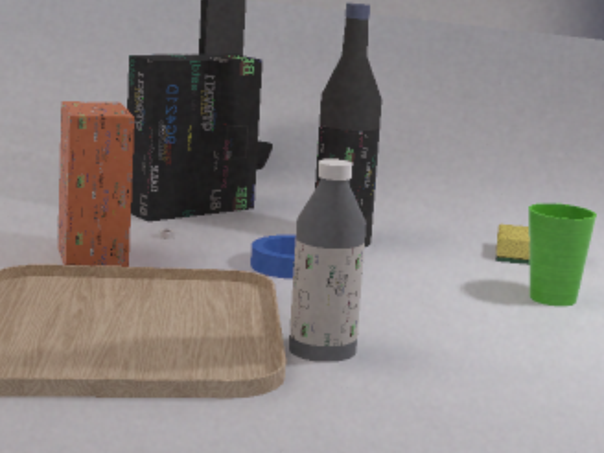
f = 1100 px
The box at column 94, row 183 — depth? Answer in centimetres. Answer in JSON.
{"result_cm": 121}
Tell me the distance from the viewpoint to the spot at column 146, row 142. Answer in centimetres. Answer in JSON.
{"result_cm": 144}
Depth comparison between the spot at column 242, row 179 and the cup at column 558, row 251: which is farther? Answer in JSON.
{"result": "spot at column 242, row 179"}
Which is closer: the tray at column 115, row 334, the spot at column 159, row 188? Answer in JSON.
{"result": "tray at column 115, row 334"}
